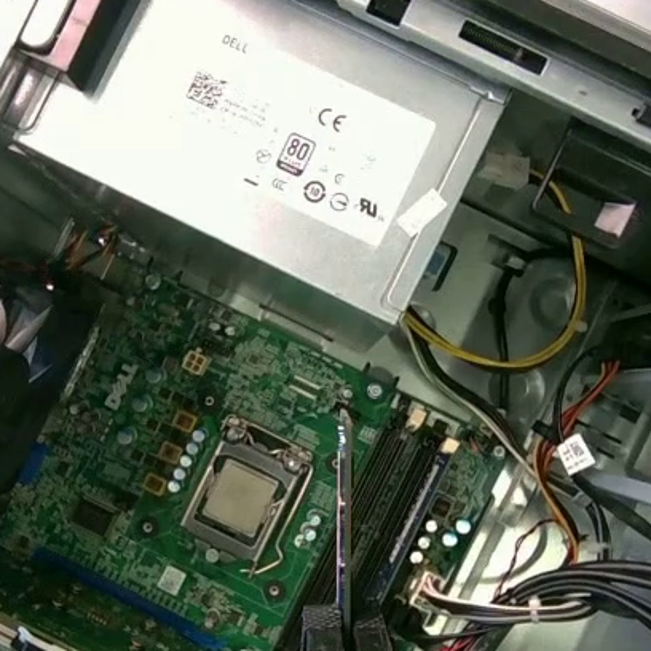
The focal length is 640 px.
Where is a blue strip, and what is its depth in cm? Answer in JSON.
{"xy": [45, 556], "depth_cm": 32.9}
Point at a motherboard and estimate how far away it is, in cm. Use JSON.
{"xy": [158, 546], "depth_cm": 33.5}
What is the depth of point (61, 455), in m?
0.34
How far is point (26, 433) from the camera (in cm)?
28.1
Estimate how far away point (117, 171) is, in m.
0.20
